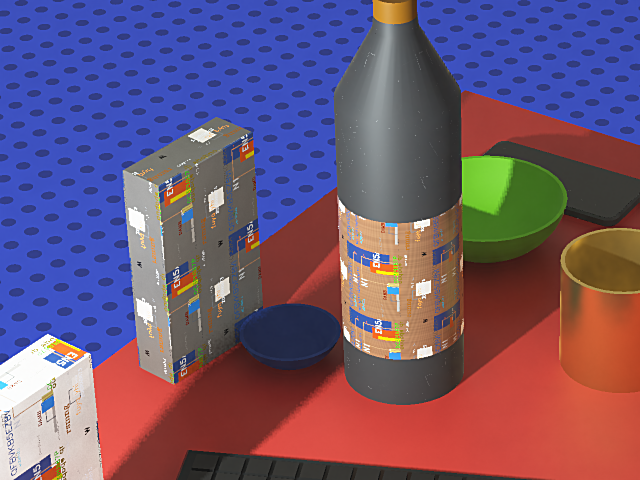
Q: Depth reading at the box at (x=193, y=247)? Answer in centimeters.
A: 199 cm
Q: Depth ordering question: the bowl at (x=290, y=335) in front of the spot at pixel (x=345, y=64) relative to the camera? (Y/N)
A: Y
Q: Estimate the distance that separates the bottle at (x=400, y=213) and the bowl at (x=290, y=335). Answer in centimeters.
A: 20 cm
